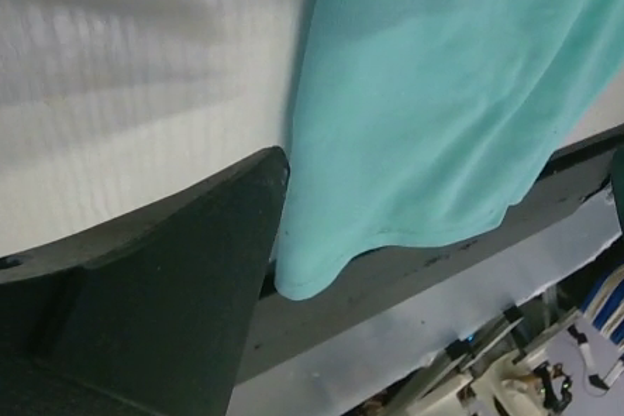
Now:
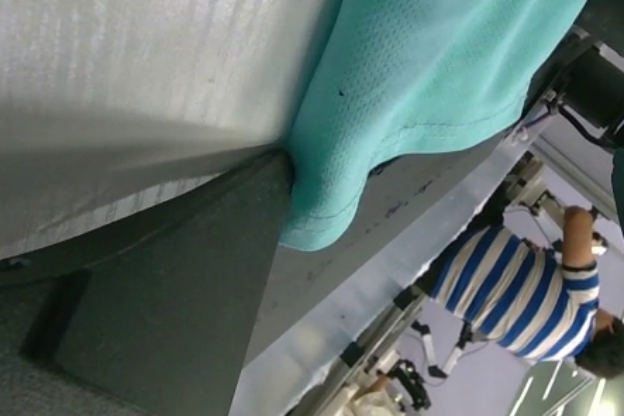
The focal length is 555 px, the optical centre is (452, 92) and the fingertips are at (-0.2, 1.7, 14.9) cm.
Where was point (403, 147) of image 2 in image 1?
[387, 241]
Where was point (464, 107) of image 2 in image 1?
[428, 221]
